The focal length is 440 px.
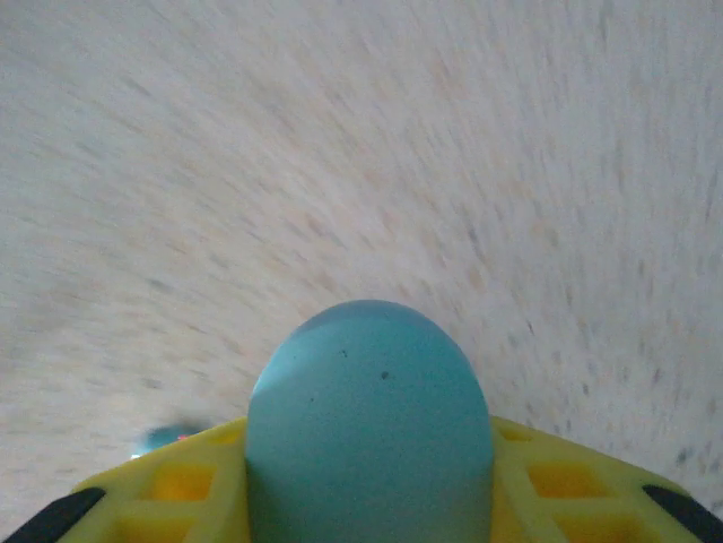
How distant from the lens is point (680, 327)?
0.146 meters

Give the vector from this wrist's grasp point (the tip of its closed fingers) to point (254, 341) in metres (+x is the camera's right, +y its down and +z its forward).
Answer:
(-0.042, -0.010, 0.074)

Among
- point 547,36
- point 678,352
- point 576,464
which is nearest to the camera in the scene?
point 576,464

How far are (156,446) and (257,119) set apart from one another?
0.434 feet

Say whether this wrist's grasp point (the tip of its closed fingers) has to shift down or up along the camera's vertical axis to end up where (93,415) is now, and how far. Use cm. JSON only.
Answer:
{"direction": "down", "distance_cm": 2.0}

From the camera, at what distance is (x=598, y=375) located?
0.482 ft

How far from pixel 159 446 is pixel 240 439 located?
0.100 meters

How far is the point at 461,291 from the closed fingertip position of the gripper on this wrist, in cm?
7.9

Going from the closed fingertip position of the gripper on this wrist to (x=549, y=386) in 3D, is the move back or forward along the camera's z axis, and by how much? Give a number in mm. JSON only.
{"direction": "forward", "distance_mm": 56}

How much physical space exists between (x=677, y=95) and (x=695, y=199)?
0.039m

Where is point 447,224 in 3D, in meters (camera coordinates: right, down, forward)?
(0.031, -0.019, 0.163)

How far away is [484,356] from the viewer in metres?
0.154

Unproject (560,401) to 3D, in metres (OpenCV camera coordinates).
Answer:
(0.066, 0.042, 0.147)

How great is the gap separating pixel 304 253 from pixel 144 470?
4.32 inches

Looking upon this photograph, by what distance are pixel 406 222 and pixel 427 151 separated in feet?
0.096

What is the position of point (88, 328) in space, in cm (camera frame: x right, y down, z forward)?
(-11.2, 2.1, 17.9)

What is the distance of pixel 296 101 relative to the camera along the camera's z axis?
0.181 meters

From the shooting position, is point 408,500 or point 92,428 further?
point 92,428

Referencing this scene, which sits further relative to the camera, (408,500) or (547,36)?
(547,36)

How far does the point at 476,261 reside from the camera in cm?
15.9

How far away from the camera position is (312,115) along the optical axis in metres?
0.179

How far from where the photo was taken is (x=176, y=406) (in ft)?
0.549

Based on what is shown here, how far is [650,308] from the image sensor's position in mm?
148

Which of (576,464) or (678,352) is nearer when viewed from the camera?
(576,464)

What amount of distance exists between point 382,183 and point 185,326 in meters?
0.094

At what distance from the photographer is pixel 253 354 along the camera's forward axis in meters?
0.166

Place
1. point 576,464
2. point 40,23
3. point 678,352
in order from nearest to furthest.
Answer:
1. point 576,464
2. point 678,352
3. point 40,23
